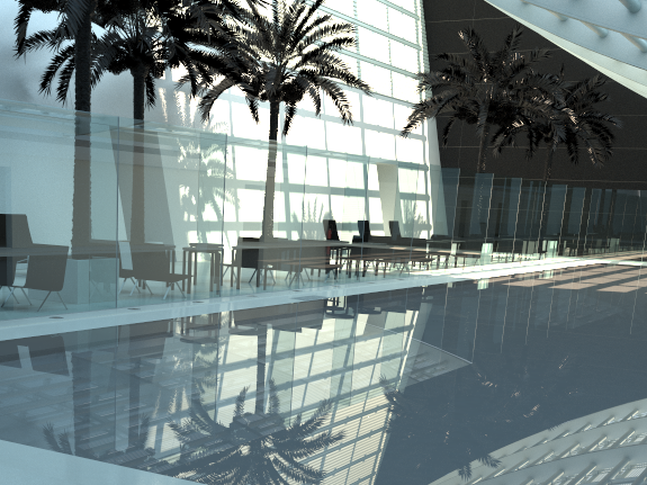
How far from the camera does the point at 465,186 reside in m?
27.5

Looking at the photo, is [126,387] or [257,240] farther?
[257,240]

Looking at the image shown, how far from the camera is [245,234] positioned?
17.5 metres

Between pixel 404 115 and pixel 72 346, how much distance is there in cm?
3215

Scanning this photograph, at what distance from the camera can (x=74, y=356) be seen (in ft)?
33.1

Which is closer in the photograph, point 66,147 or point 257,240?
point 66,147

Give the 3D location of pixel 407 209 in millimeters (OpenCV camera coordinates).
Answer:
(1944, -693, 24068)

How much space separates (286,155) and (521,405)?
416 inches

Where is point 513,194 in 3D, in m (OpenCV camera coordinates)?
(5.68, -1.32, 31.47)

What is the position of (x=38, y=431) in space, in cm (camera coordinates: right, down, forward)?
(-200, 129, 668)

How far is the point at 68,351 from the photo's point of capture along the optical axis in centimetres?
1036

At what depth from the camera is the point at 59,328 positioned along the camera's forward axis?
12.1 m

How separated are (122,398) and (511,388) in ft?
12.6

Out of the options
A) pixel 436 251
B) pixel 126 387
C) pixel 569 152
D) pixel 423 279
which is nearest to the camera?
pixel 126 387

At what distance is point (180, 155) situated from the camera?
51.3 ft

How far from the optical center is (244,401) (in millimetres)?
8238

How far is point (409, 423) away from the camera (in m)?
7.74

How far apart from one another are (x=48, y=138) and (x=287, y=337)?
3979mm

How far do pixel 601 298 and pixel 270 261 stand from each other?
7501 millimetres

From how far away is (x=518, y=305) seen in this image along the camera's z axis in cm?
1886

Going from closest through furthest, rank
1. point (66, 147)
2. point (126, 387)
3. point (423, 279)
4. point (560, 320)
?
point (126, 387)
point (66, 147)
point (560, 320)
point (423, 279)

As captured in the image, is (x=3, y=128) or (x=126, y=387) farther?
(x=3, y=128)

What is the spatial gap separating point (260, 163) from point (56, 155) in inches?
207
